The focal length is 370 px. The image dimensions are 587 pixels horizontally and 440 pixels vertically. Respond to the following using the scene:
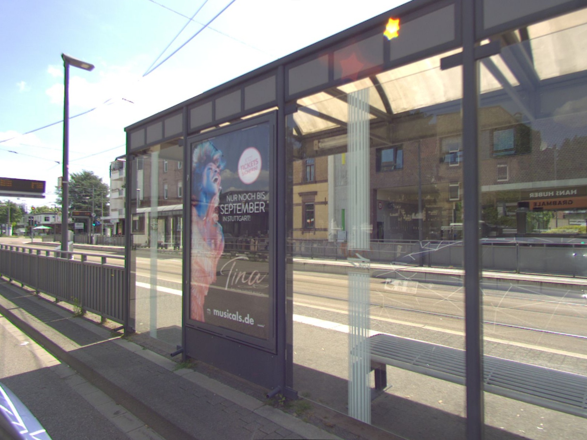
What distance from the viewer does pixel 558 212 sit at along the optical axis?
3159 cm

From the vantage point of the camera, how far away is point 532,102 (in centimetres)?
324

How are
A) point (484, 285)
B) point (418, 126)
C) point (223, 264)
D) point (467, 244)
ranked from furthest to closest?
point (223, 264)
point (484, 285)
point (418, 126)
point (467, 244)

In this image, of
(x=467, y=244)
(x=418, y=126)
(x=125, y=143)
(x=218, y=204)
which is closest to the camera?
(x=467, y=244)

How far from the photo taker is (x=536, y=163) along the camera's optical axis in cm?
1919

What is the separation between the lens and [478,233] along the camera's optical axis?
1.83 metres

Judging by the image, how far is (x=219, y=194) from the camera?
3.35 meters

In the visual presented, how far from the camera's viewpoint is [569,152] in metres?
18.2

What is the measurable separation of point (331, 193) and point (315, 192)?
18 centimetres

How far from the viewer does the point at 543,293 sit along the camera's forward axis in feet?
29.6

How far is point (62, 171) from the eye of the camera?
7046 mm

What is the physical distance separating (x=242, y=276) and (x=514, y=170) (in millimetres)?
16097

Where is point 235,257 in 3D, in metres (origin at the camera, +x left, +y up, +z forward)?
(3.01, -1.88, 19.06)

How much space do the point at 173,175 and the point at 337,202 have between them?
46086 millimetres

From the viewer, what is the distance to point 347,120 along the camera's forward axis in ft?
7.83

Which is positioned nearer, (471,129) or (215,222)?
(471,129)

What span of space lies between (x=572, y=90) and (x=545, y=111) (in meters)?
0.23

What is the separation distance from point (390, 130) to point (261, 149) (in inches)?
70.7

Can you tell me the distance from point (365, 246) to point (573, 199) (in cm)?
3016

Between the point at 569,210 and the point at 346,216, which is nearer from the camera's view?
the point at 346,216

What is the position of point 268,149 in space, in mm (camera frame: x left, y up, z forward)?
(192, 534, 2860)

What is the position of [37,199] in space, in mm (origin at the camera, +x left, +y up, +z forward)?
(9919, 770, 14322)

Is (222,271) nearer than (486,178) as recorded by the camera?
No
